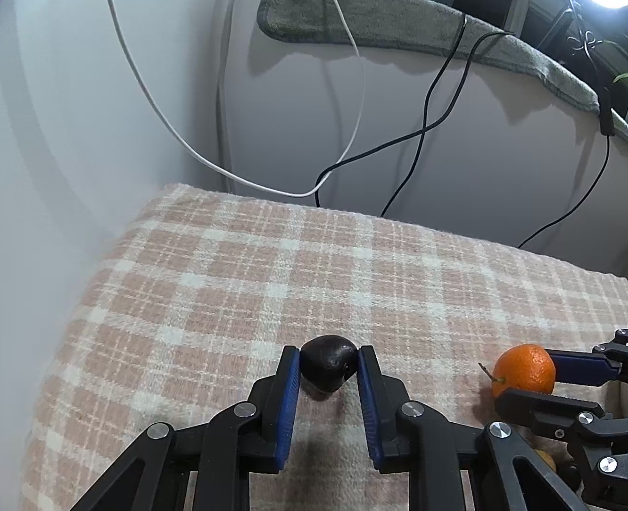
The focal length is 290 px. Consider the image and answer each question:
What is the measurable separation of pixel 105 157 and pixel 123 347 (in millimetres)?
121

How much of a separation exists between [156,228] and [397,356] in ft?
0.581

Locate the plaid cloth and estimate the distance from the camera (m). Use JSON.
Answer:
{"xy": [287, 269], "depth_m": 0.174}

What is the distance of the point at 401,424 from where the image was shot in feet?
0.226

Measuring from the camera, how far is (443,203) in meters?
0.379

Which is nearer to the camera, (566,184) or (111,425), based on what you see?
(111,425)

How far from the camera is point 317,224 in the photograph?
0.666 ft

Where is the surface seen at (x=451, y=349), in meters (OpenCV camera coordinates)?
(0.078, 0.053, 0.145)

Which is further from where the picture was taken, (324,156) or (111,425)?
(324,156)

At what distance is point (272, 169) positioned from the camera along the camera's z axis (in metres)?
0.373

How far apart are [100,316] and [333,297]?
0.140 metres

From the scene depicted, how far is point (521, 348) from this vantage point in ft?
0.375

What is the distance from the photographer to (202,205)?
0.671 feet

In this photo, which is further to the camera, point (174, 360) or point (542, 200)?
point (542, 200)

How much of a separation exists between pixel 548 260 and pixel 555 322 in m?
0.087

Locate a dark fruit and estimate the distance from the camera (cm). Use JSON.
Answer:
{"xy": [328, 364], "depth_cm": 10.9}

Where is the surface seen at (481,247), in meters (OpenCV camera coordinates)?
(0.139, -0.009, 0.212)

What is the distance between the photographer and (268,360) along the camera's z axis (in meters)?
0.132

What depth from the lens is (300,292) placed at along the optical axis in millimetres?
163
